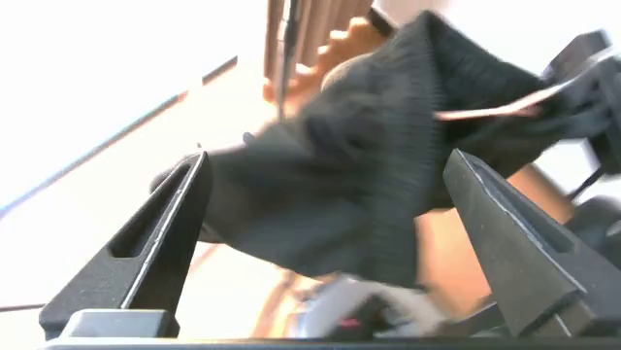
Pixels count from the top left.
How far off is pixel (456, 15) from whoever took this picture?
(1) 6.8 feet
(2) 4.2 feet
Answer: (2)
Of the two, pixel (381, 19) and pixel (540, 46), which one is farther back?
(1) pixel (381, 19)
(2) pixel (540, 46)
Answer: (1)
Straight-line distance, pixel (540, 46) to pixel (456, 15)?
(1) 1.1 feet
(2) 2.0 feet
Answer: (1)
